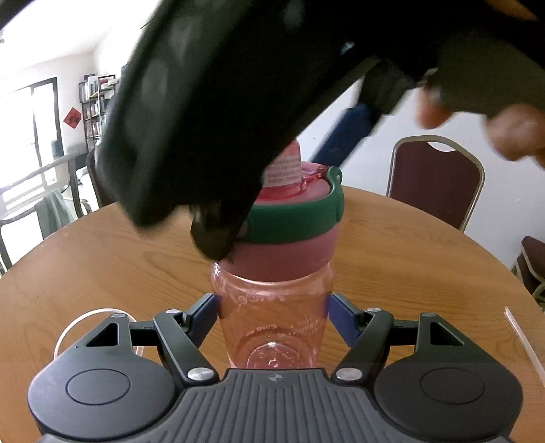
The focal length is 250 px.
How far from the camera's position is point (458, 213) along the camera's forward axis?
81.7cm

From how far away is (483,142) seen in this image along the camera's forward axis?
972mm

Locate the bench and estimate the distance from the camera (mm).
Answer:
[409, 256], 382 mm

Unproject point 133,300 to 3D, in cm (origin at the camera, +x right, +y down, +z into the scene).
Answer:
(-18.8, 7.5, 28.7)

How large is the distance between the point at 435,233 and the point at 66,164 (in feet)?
4.051

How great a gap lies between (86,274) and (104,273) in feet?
0.128

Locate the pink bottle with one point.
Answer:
(273,327)

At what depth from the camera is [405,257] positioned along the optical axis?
37.7 cm

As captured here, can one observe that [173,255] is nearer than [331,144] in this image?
No

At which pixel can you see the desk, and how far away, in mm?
(102,266), 345 mm

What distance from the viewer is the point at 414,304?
287 millimetres

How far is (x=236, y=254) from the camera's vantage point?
0.380ft

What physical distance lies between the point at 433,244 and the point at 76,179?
123.8 cm

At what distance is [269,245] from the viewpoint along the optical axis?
0.360 feet

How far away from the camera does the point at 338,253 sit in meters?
0.388

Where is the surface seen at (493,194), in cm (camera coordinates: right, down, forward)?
(121.9, -27.1, 105.7)

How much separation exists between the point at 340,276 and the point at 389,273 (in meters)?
0.076

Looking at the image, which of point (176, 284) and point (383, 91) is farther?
point (176, 284)

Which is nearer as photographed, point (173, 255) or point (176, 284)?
point (176, 284)

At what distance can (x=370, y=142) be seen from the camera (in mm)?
1389
